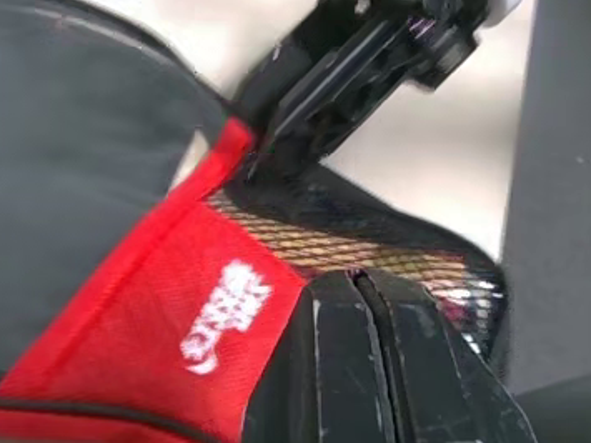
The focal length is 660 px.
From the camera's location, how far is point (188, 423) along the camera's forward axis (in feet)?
0.569

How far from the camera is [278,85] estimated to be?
0.801 ft

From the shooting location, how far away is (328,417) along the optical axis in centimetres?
6.2

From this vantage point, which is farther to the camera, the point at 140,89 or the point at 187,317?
the point at 140,89

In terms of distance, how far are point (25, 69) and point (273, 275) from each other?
126 mm

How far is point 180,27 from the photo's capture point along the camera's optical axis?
0.957 feet

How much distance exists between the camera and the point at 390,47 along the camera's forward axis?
0.712 feet

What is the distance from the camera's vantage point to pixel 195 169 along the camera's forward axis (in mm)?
235

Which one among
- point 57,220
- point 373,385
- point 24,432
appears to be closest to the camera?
point 373,385

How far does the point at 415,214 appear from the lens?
0.240 metres

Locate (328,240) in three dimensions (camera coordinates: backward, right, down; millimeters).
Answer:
(-216, 11, 6)

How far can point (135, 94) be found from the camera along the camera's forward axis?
25.3 centimetres

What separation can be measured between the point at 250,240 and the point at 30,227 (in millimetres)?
69

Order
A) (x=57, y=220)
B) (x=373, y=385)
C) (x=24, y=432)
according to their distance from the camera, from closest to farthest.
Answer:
(x=373, y=385), (x=24, y=432), (x=57, y=220)

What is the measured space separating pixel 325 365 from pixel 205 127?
0.634ft

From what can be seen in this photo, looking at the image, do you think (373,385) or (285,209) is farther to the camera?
(285,209)

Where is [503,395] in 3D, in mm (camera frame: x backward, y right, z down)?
(-67, 21, 18)

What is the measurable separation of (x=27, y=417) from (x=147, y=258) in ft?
0.187

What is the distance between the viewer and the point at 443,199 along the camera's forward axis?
24.8cm

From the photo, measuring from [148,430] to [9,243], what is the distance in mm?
76

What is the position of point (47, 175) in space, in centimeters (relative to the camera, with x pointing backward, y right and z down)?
(-22.1, -8.3, -1.5)

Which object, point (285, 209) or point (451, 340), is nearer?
point (451, 340)

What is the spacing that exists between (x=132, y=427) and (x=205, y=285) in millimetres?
47
